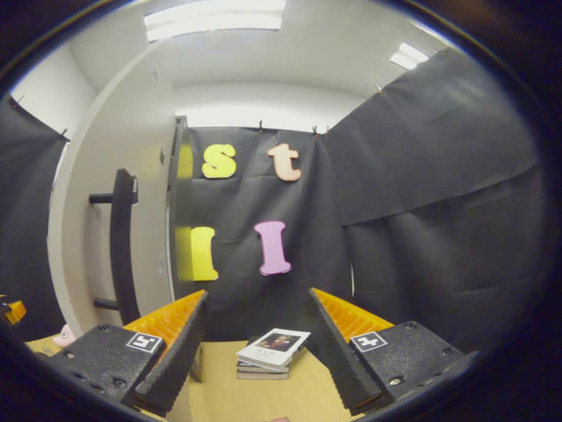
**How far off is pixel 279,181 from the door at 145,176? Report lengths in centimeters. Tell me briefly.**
The real-world distance between the door at 145,176 and pixel 279,181 is approximately 77.3 centimeters.

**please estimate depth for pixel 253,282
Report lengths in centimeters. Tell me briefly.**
Looking through the camera, pixel 253,282 is about 81.5 centimeters away.

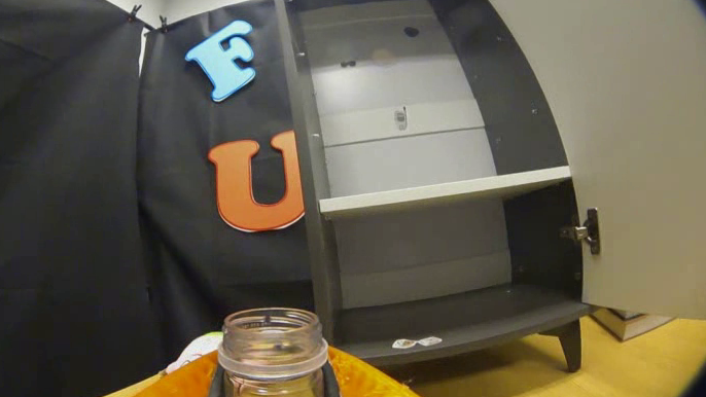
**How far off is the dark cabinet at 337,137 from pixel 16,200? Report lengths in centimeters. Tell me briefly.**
The real-world distance between pixel 16,200 and the dark cabinet at 337,137 is approximately 77.2 centimeters.

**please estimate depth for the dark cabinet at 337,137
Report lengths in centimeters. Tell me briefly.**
Looking through the camera, the dark cabinet at 337,137 is about 63.2 centimeters away.

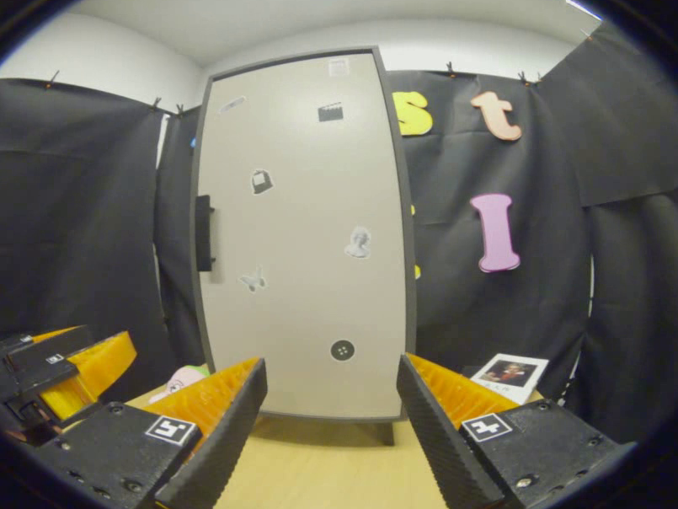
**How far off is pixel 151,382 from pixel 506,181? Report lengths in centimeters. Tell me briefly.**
The real-world distance between pixel 506,181 and pixel 151,382 is approximately 175.0 centimeters.

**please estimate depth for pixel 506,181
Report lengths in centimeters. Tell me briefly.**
Looking through the camera, pixel 506,181 is about 81.0 centimeters away.

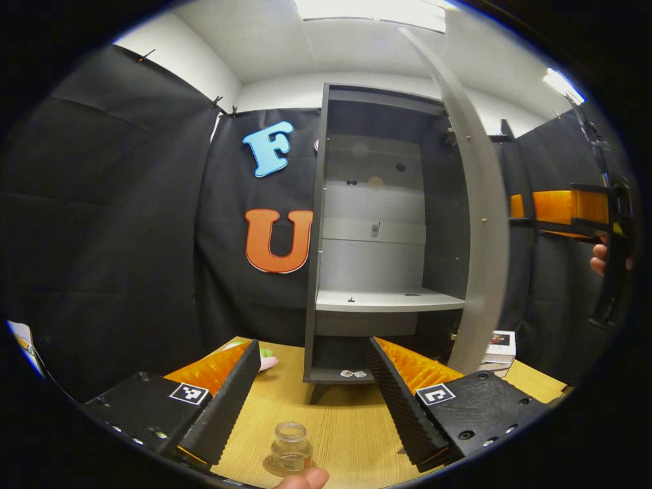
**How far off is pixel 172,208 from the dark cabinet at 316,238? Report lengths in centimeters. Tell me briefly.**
The real-world distance between the dark cabinet at 316,238 and pixel 172,208 is approximately 69.2 centimeters.

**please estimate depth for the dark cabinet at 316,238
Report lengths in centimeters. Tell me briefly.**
Looking through the camera, the dark cabinet at 316,238 is about 39.2 centimeters away.

